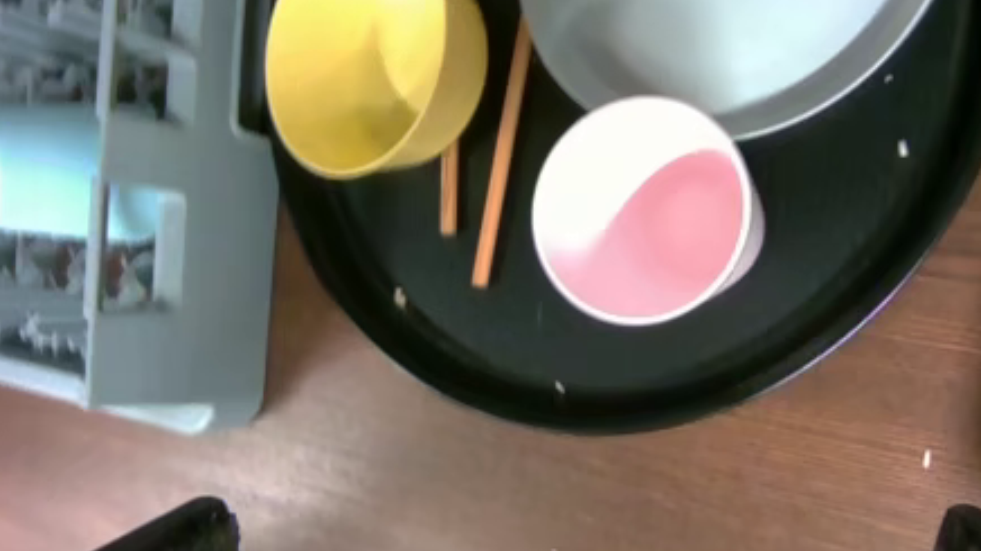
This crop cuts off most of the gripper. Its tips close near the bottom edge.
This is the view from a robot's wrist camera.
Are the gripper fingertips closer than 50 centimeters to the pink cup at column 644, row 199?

Yep

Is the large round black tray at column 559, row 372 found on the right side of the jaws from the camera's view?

Nope

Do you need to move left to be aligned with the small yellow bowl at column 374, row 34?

Yep

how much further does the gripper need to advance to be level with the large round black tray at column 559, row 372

The approach-axis offset between the TCP and the large round black tray at column 559, row 372 is 22.7 centimeters.

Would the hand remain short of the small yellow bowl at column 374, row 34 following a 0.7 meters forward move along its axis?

Nope

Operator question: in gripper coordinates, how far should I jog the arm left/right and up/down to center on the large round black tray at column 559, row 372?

To center the large round black tray at column 559, row 372 on the tool axis, the gripper moves 1.2 centimeters left and 11.7 centimeters down.

